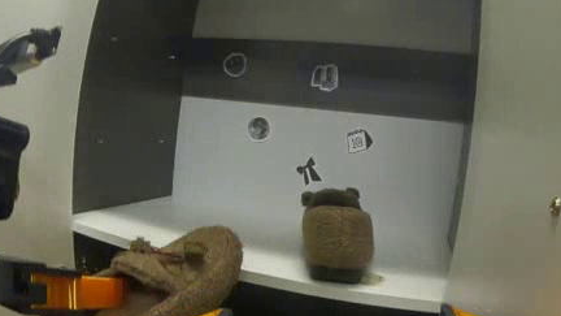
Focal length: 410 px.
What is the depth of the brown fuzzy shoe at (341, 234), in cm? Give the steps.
Actual size: about 7.2 cm
Opposite edges: (303, 236), (373, 234)
Size in the image = sqrt((373 - 303)^2 + (236 - 234)^2) = 70 px
Distance from the camera = focal length * actual size / size in the image = 410 * 7.2 / 70 = 42.2 cm
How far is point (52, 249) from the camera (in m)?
0.411
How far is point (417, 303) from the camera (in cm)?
35.6
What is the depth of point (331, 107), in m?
0.672
